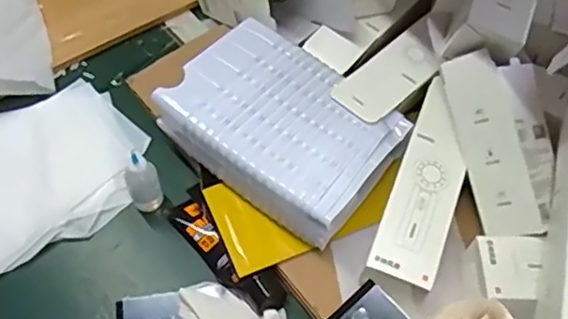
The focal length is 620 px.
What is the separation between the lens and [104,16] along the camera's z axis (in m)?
0.815

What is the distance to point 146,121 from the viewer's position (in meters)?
0.741

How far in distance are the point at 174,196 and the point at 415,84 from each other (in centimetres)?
29.7

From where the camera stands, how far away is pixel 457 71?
633mm

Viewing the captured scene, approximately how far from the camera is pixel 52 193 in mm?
682

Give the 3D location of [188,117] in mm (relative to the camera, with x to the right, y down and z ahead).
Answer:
(-98, -43, 636)

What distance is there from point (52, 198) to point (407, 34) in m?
0.445

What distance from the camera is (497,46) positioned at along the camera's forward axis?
1.983 ft

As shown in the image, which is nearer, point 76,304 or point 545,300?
point 545,300

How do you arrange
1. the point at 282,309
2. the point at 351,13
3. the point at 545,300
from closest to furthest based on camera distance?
the point at 545,300 < the point at 282,309 < the point at 351,13

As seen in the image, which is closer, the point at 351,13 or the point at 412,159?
the point at 412,159

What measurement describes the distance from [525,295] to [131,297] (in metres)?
0.388

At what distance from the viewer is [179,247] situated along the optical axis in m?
0.678

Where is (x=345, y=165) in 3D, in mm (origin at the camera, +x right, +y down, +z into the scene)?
(61, 6, 609)

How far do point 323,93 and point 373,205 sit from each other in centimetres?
13.4

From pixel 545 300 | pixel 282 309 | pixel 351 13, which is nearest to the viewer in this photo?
pixel 545 300

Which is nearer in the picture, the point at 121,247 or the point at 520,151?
the point at 520,151

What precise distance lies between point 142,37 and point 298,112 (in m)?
0.293

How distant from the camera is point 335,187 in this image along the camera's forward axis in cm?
59.6

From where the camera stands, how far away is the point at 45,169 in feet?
2.278

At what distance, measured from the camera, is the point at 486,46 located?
60.9 cm

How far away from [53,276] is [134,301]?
0.090m

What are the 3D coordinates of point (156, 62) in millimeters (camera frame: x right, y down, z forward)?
(-160, -122, 776)
